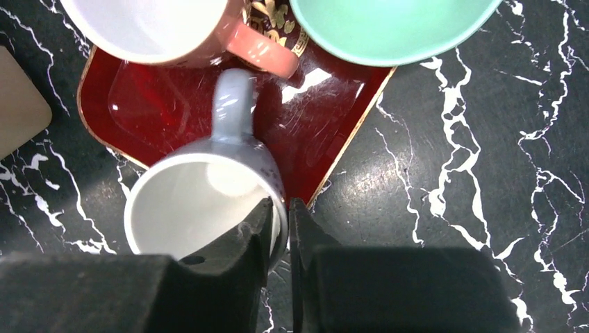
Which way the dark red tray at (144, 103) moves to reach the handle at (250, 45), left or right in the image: right.
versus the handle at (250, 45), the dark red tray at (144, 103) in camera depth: farther
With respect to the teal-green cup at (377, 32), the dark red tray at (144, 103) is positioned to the left in the frame.
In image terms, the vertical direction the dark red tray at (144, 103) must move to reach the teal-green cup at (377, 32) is up.
